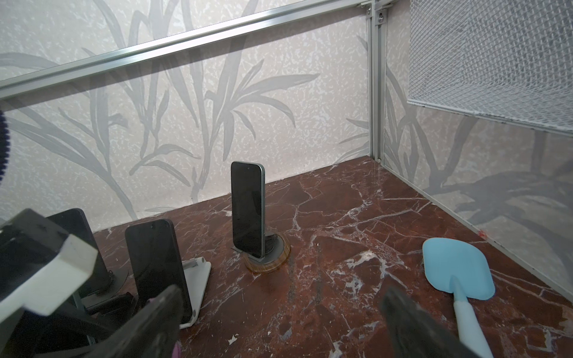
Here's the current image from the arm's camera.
From the viewpoint of this photo, point [396, 242] is 34.7 cm away.
By my estimate, the round wooden-based stand at [275, 255] is 37.0 cm from the camera.
The camera is separated from the white stand at [199, 283] by 35.8 cm.
Comparing point [72, 292] with point [140, 220], the object at greater depth is point [140, 220].
Point [446, 178] appears at a camera distance of 43.0 cm.
The white stand at [199, 283] and the round wooden-based stand at [275, 255] are 14.1 cm apart.
